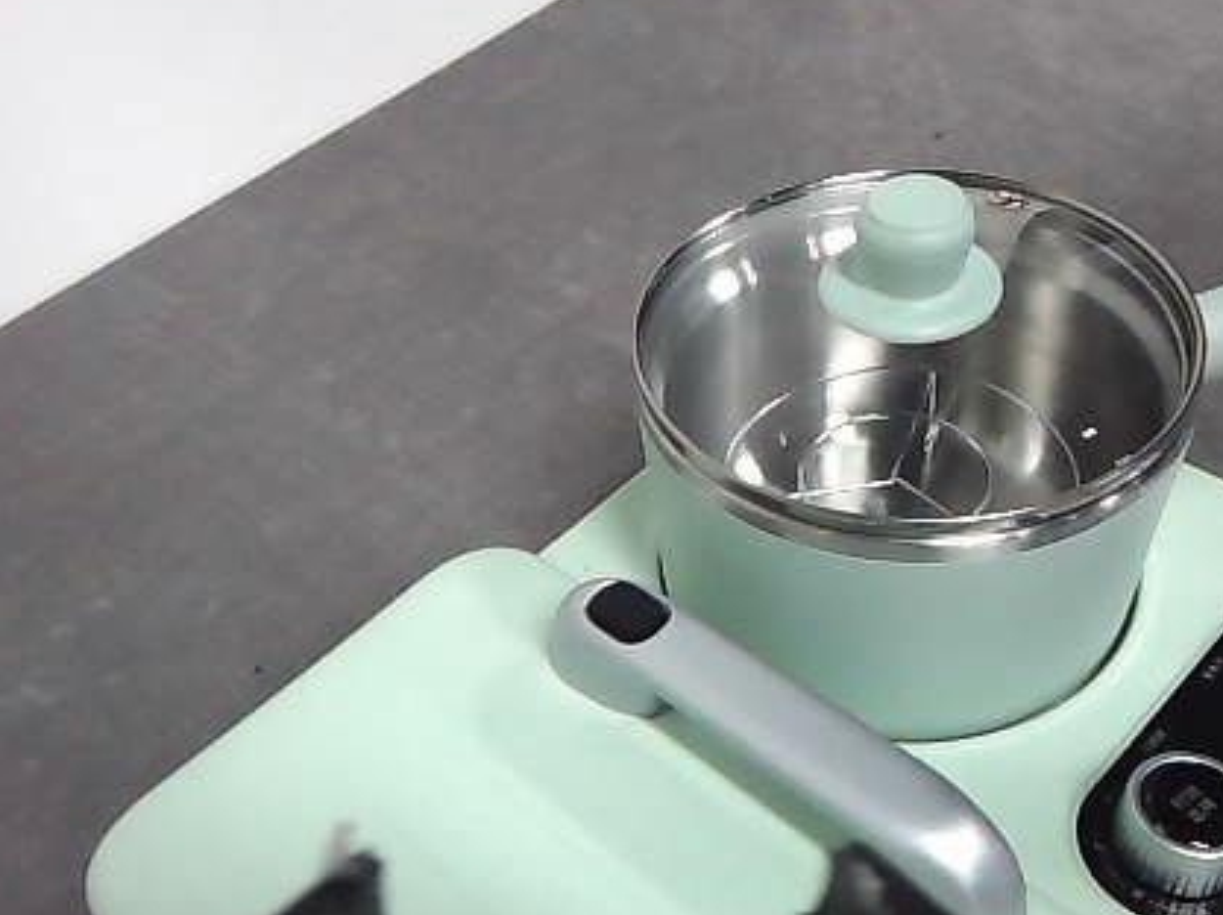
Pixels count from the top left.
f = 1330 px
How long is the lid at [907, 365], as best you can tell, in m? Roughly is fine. 0.16
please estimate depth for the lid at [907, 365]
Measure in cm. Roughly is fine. 42
